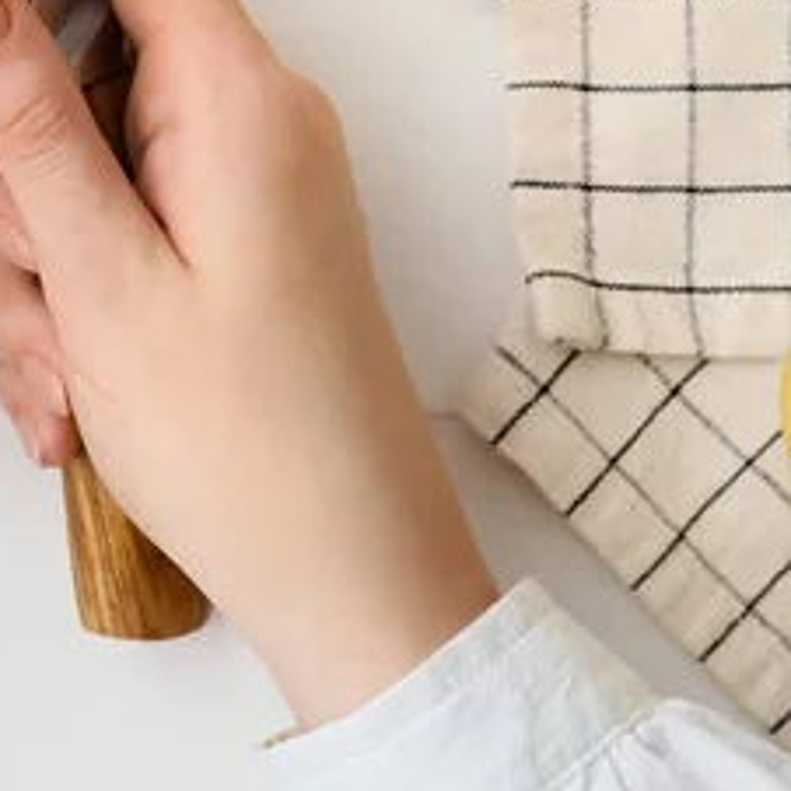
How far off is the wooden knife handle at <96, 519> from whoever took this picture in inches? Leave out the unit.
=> 21.5
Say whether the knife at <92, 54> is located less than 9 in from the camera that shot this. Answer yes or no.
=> no
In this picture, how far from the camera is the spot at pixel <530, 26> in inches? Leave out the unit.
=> 22.6
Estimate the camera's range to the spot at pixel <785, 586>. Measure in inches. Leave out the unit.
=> 21.8
